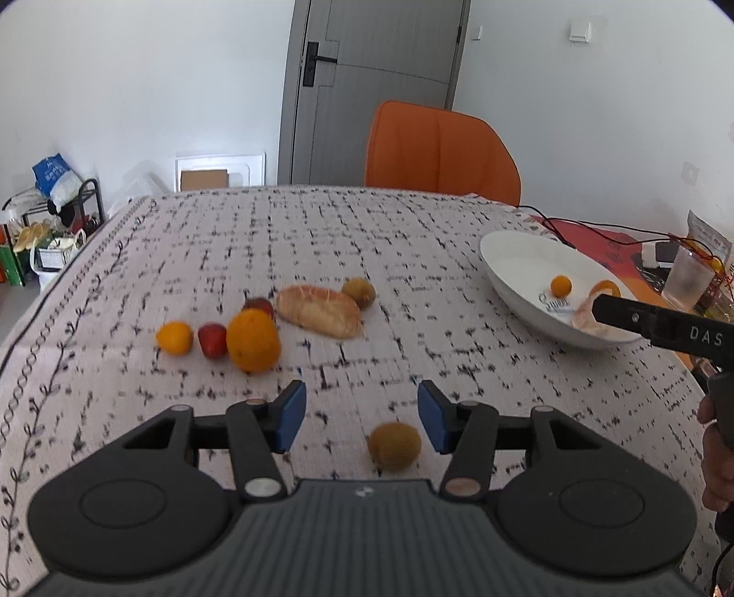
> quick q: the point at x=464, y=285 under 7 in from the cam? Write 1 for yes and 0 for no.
0
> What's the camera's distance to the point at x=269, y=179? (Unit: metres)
1.608 m.
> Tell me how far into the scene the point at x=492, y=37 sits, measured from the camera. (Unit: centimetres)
115.2 cm.
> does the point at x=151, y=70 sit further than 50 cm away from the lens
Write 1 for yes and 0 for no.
1
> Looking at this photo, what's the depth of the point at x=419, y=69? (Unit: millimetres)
1432 mm.
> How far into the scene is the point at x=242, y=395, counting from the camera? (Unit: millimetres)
195 mm.
